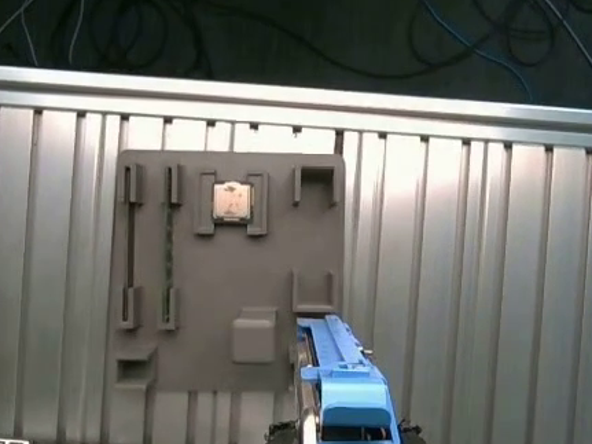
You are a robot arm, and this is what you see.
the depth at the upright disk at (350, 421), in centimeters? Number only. 13.6
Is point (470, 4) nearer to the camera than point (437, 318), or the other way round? point (437, 318)
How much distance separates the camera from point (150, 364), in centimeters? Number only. 47.1
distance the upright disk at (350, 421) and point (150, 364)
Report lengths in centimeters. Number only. 37.1
